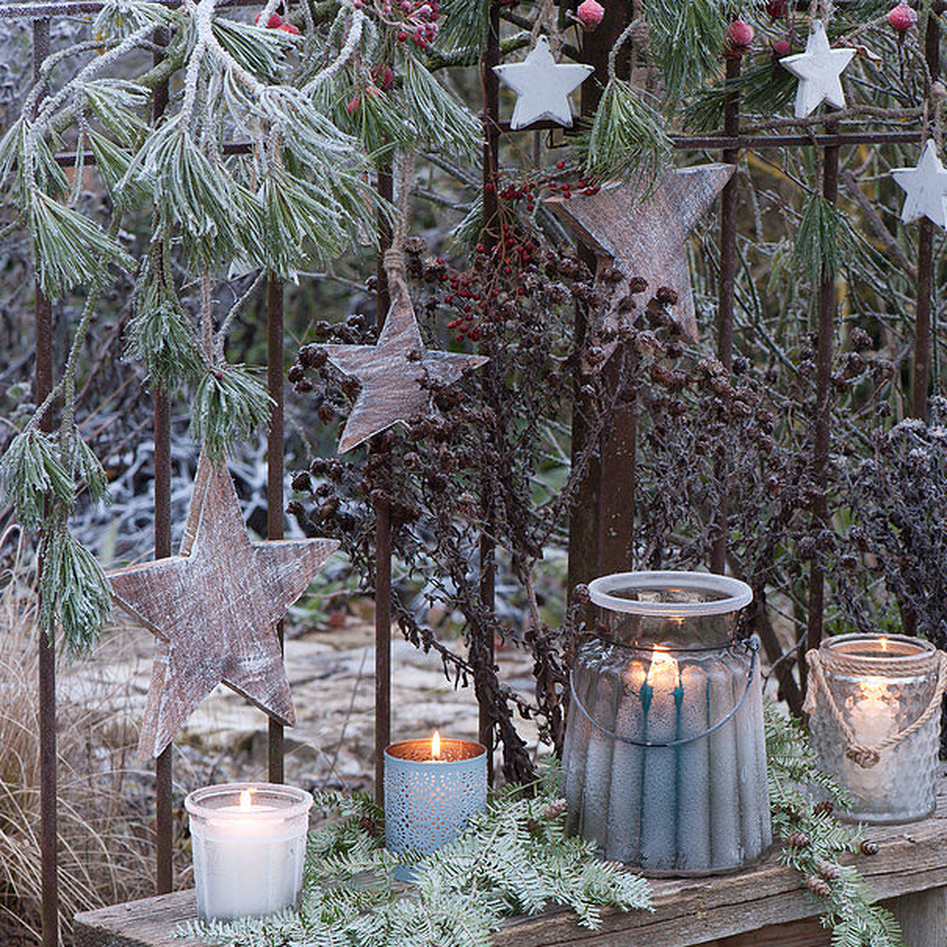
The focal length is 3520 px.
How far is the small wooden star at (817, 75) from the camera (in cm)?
558.6
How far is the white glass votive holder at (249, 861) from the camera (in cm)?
487.5
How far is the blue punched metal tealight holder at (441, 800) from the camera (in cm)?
533.2
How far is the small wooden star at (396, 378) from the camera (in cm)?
545.3
